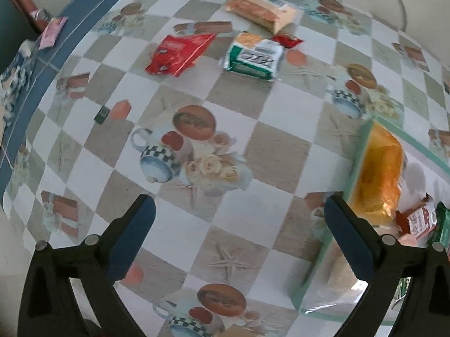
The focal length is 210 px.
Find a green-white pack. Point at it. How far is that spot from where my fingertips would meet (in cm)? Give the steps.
Where the fingertips would meet: pixel (238, 192), depth ≈ 13.1 cm
Green-white pack: pixel (256, 57), depth ≈ 22.7 cm
Forward = object depth − fingertip depth = 22.7 − 13.1 = 9.6 cm
Right of the fingertips ≈ 2.1 cm
Down from the fingertips ≈ -12.9 cm
Straight-line distance = √(forward² + right² + down²) = √(9.6² + 2.1² + (-12.9)²) = 16.2 cm
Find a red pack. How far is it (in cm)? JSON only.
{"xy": [179, 54], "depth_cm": 20.9}
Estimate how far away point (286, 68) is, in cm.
25.2
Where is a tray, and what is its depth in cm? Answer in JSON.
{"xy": [360, 156], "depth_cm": 19.0}
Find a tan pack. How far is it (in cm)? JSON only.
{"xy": [263, 9], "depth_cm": 25.0}
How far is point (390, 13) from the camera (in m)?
0.283
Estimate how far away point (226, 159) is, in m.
0.216
